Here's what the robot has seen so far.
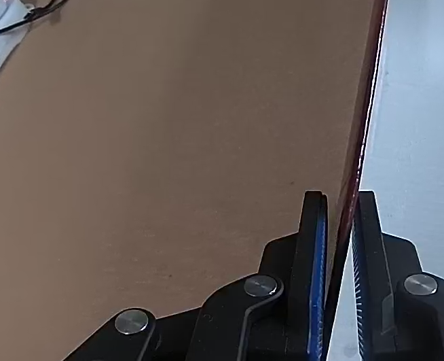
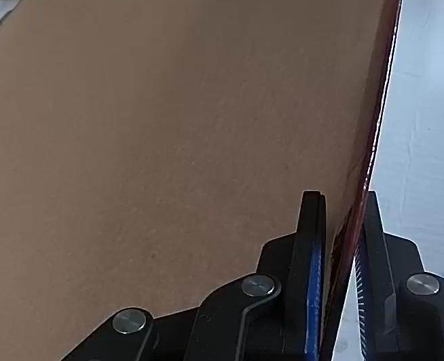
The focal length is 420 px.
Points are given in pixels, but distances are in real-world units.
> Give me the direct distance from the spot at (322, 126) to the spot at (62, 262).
Straight line: 6.4 in.
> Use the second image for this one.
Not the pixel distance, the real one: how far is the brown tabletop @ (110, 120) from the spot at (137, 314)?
Around 7.2 in, point to point.
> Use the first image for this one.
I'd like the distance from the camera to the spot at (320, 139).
Maybe 8.9 in.
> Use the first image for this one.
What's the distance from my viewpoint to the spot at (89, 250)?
Roughly 9.5 in from the viewpoint.
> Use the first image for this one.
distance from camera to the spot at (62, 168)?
Roughly 10.5 in.
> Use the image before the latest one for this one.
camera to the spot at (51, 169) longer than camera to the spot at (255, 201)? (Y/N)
Y
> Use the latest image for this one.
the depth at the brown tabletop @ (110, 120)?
About 9.7 in.
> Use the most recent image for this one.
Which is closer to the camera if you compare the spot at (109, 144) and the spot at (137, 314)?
The spot at (137, 314) sits closer.
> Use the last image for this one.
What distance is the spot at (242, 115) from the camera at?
9.0 in.
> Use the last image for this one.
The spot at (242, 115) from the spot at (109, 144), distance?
I get 3.2 in.
